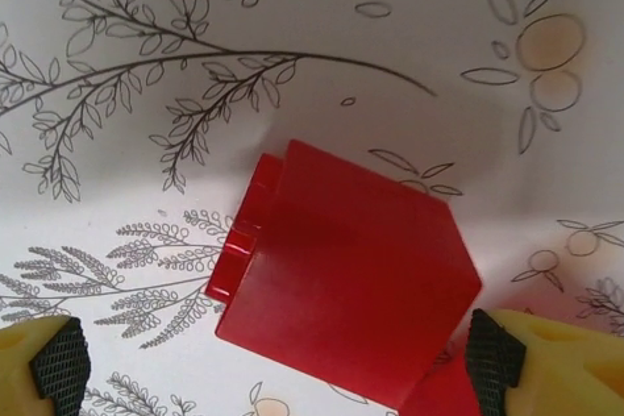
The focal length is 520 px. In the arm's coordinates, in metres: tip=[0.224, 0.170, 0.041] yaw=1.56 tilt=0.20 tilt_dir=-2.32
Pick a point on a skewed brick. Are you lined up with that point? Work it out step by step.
Skewed brick: pixel (353, 286)
Where the gripper would land: (278, 332)
Gap right in the picture ~ 0.014 m
Gap up in the picture ~ 0.011 m
Picture right, in the arm's axes = (cos(yaw), sin(yaw)) = (cos(1.56), sin(1.56)) = (0.011, 1.000)
Picture up, in the arm's axes = (-sin(yaw), cos(yaw)) = (-1.000, 0.011)
Move = gap right * picture right + gap up * picture up = 0.014 * (0.011, 1.000) + 0.011 * (-1.000, 0.011) = (-0.011, 0.014) m
Goal = tip + move = (0.224, 0.170) + (-0.011, 0.014) = (0.213, 0.184) m
Distance to move = sqrt((-0.011)**2 + 0.014**2) = 0.018 m
Lined up (within 0.02 m)? 0.018 < 0.02, so yes
